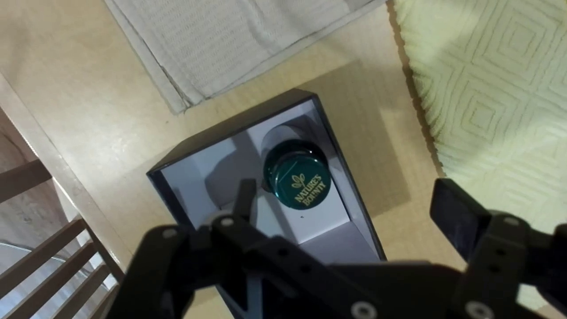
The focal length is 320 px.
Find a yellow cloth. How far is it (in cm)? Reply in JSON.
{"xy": [487, 44], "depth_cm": 30.9}
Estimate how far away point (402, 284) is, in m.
0.089
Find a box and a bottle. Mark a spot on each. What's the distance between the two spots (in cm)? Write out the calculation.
Box: pixel (200, 172), depth ≈ 31.6 cm
Bottle: pixel (296, 165), depth ≈ 21.4 cm
Offset in the image plane ≈ 9.0 cm
Depth offset = 31.6 − 21.4 = 10.2 cm
Distance = √(offset in the image plane² + depth offset²) = √(9.0² + 10.2²) = 13.6 cm
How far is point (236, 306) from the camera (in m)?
0.108
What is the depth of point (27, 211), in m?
1.096
